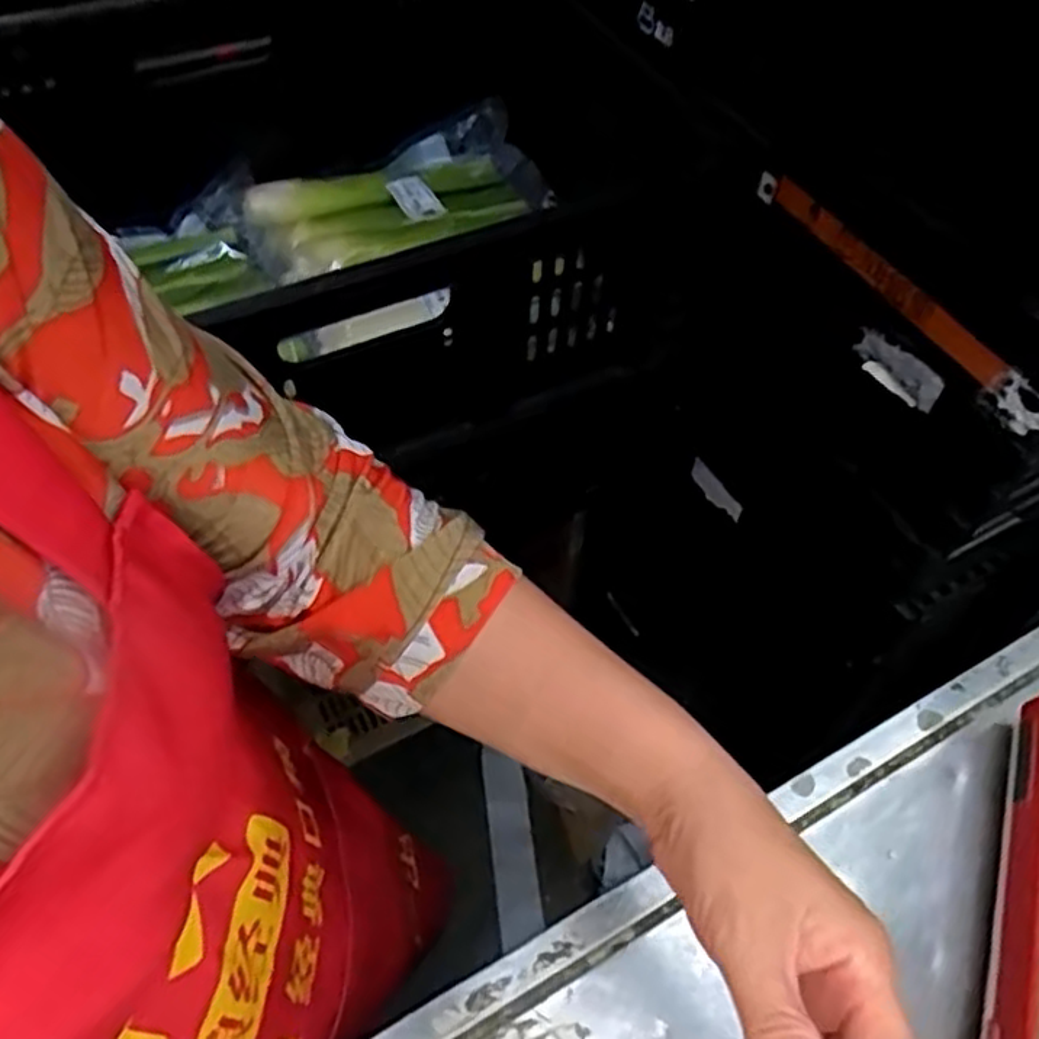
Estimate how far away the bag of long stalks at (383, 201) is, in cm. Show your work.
Endpoints: (246, 245), (524, 154)
Actual size ≈ 29.3 cm
Apparent size = √((524 - 246)² + (245 - 154)²) = 293 px
Focal length ≈ 850 px
Depth = focal length · actual size / apparent size = 850 · 29.3 / 293 = 85.0 cm
